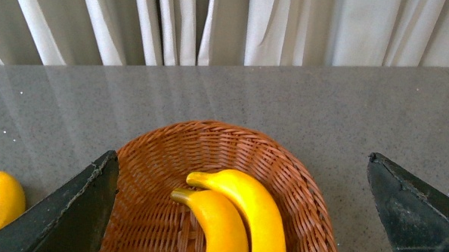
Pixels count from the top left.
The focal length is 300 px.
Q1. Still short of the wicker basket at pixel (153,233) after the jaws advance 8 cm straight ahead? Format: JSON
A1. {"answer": true}

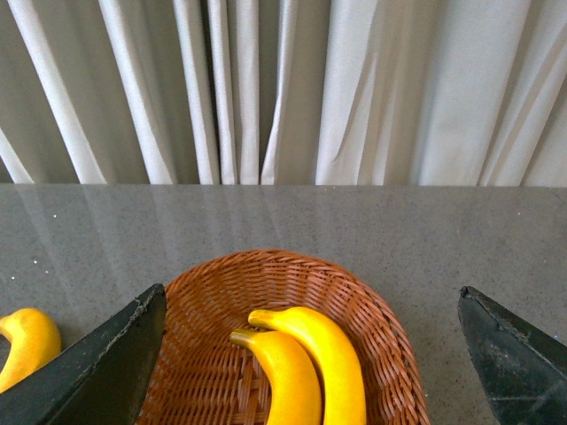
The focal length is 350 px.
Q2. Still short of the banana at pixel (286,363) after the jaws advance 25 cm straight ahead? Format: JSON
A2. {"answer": false}

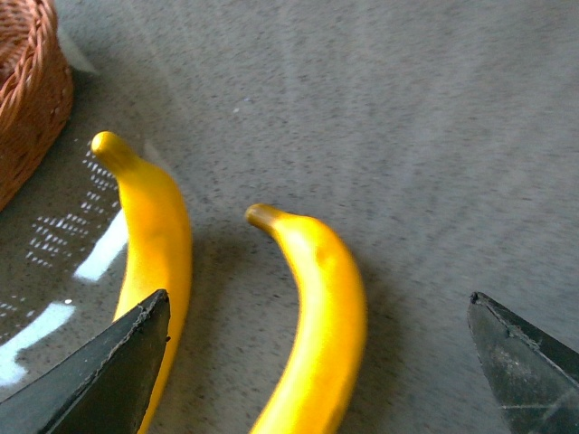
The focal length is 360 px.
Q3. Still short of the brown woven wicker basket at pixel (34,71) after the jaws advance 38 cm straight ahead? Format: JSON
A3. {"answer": false}

